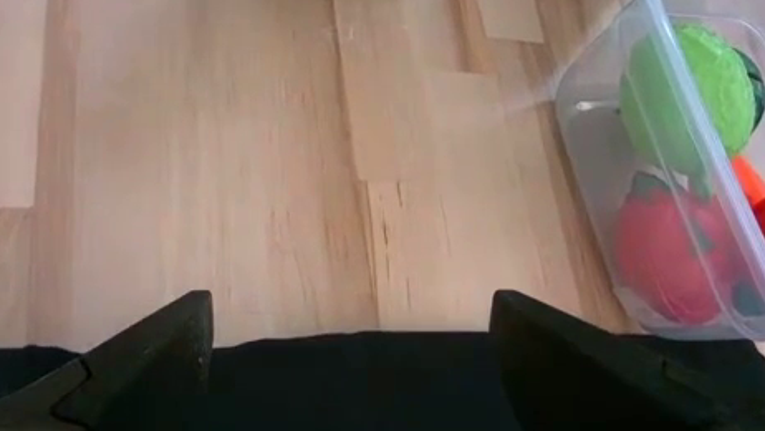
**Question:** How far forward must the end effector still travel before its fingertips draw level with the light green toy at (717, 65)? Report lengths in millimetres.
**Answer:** 141 mm

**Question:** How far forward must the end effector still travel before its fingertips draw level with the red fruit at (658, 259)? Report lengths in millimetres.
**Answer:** 121 mm

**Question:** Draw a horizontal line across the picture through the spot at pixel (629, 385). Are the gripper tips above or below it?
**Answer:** above

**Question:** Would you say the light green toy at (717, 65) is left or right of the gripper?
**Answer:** right

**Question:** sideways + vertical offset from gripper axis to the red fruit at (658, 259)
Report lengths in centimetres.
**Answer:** right 14.3 cm; down 4.4 cm

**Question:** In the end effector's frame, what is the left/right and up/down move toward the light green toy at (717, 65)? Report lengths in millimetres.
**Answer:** right 162 mm; up 37 mm

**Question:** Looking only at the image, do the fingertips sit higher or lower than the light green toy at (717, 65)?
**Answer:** lower

